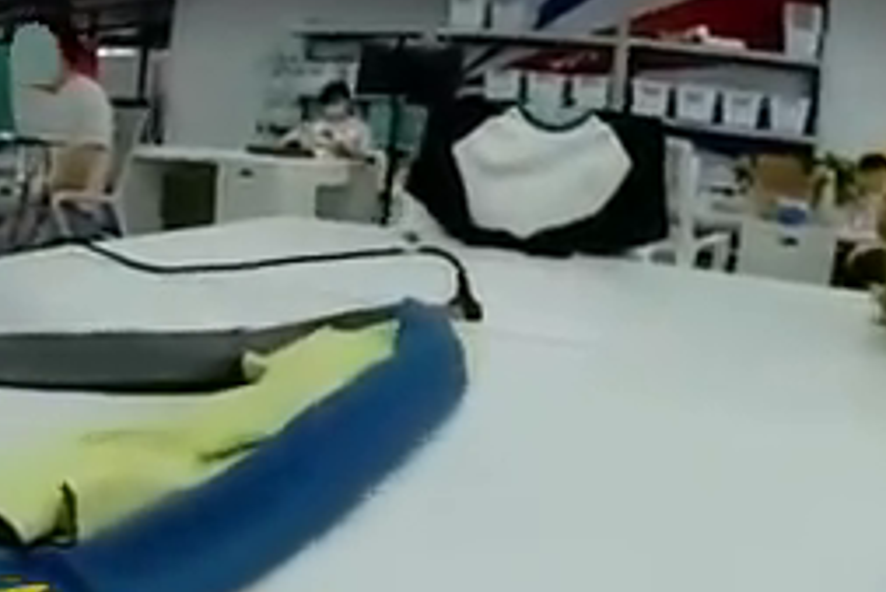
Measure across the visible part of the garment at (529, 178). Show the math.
Actual size ≈ 44.7 cm
Edge pixels: (416, 167), (663, 192)
Size in pixels = sqrt((663 - 416)^2 + (192 - 167)^2) = 248 px
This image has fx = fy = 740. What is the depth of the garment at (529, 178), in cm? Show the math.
Depth = focal length * actual size / size in pixels = 740 * 44.7 / 248 = 133.4 cm
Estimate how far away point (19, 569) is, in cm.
20.7
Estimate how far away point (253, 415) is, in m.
0.35
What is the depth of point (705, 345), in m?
0.66
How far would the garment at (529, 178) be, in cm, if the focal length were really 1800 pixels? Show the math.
Depth = focal length * actual size / size in pixels = 1800 * 44.7 / 248 = 324.4 cm
